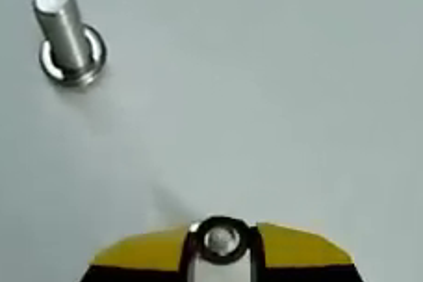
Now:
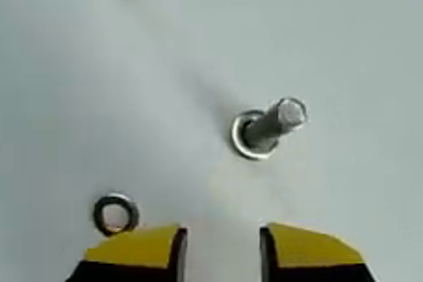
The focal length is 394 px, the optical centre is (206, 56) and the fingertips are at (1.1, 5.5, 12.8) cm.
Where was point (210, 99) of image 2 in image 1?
[178, 211]
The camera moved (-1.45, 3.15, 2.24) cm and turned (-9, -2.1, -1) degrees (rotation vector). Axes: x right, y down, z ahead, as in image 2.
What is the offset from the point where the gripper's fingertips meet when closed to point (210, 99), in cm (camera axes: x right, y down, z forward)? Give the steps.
Same point in image 1: (178, 211)
Lens distortion: too large to triangulate
Depth by eye ≈ 17.1 cm
Right of the camera = (x − centre x) × depth / focal length = (210 − 206) × 17.1 / 394 = 0.2 cm
Down from the camera = (y − centre y) × depth / focal length = (99 − 56) × 17.1 / 394 = 1.9 cm
Offset = (right, down, depth) − fingertips = (0.2, 1.9, 17.1) − (1.1, 5.5, 12.8) = (-0.9, -3.6, 4.3) cm
If I closed now, would that point be between the fingertips? no
